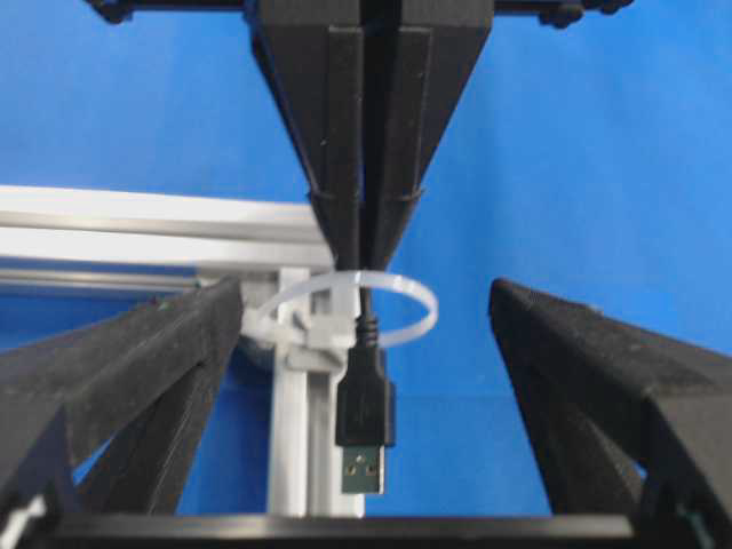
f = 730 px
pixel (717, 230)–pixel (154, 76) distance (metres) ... 0.27
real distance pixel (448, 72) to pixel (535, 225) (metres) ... 0.15
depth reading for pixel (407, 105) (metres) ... 0.19
